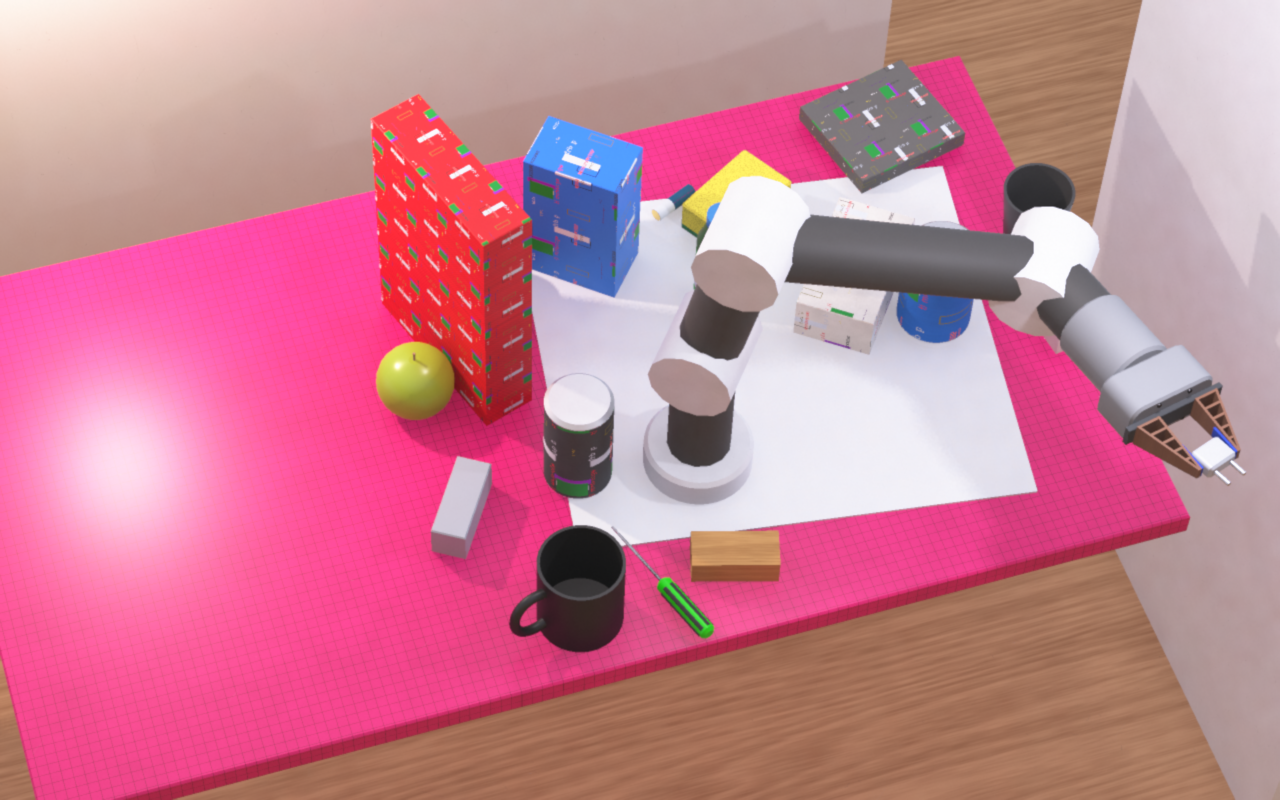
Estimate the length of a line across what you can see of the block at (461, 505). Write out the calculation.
Real size ≈ 9.5 cm
Endpoints: (445, 553), (477, 461)
Size in pixels = √((477 - 445)² + (553 - 461)²) = 97 px
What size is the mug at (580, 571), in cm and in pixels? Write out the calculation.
Real size ≈ 11.5 cm
Endpoints: (558, 646), (594, 527)
Size in pixels = √((594 - 558)² + (646 - 527)²) = 124 px
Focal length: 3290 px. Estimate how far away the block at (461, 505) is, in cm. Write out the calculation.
Depth = focal length × real size / size in pixels = 3290 × 9.5 / 97 = 322.2 cm
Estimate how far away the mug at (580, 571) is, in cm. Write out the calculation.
Depth = focal length × real size / size in pixels = 3290 × 11.5 / 124 = 305.1 cm
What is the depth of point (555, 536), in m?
3.019
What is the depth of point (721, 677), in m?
3.926
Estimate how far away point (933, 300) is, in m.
3.206
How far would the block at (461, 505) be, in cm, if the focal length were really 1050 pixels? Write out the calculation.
Depth = focal length × real size / size in pixels = 1050 × 9.5 / 97 = 102.8 cm
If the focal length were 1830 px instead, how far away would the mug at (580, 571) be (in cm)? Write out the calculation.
Depth = focal length × real size / size in pixels = 1830 × 11.5 / 124 = 169.7 cm
